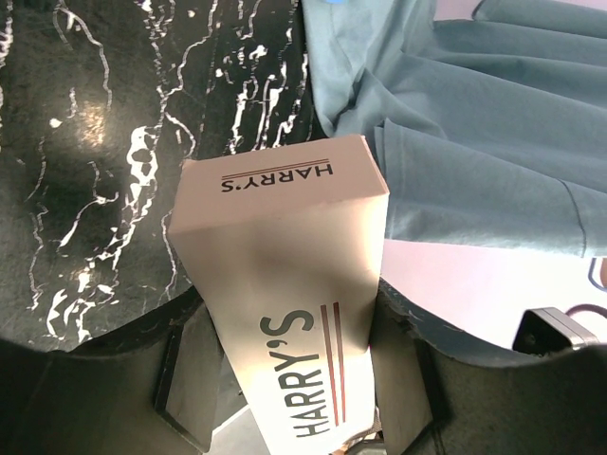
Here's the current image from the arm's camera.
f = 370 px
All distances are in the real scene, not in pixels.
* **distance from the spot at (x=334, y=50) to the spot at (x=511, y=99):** 9 inches
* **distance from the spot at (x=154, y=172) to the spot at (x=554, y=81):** 21 inches
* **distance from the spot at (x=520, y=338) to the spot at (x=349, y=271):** 9 inches
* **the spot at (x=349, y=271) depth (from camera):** 4 inches
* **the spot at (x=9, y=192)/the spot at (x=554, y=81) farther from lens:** the spot at (x=554, y=81)
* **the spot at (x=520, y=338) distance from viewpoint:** 11 inches
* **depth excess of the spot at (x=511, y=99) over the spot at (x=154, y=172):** 7 inches
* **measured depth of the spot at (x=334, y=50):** 16 inches
